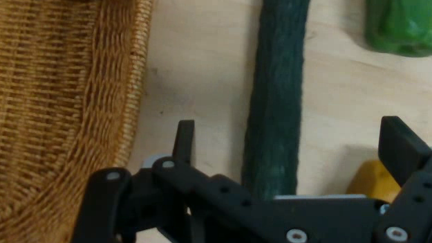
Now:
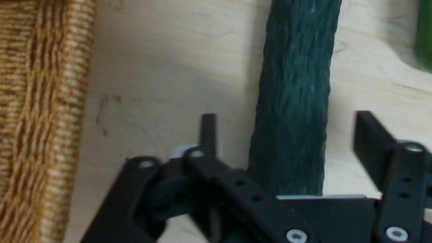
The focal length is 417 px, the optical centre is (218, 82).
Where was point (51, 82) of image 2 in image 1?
[111, 56]
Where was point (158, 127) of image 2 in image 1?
[183, 91]
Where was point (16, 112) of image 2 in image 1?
[85, 77]
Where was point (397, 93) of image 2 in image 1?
[352, 67]
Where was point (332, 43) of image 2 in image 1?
[304, 29]
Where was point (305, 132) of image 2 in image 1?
[286, 88]
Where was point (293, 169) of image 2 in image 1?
[279, 112]
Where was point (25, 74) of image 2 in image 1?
[91, 51]
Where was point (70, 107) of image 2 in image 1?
[139, 57]
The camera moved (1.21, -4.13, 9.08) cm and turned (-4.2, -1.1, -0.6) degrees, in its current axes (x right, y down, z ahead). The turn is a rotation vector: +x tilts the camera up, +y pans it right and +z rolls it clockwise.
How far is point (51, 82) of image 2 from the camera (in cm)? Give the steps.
Match in image 1: (111, 56)
Lens distortion: small
Without the rotation = (111, 56) rotated by (4.2, 1.1, 0.6) degrees = (119, 24)
Disparity in x = 119 - 51 = 68 px
Pixels from centre = 119 - 218 = -99 px
Depth = (focal length · move right - pixels from centre · move ahead) / disparity = (417 · 1.21 - (-99) · 9.08) / 68 = (504.57 - (-898.92)) / 68 = 1403.49 / 68 = 20.6 cm
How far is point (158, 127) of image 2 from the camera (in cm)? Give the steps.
Match in image 1: (183, 91)
Lens distortion: small
Without the rotation = (183, 91) rotated by (4.2, 1.1, 0.6) degrees = (191, 60)
Disparity in y = 60 - 127 = -67 px
Pixels from centre = 60 - 82 = -22 px
Depth = (focal length · move down - pixels from centre · move ahead) / disparity = (417 · (-4.13) - (-22) · 9.08) / (-67) = (-1722.21 - (-199.76)) / (-67) = -1522.45 / (-67) = 22.7 cm
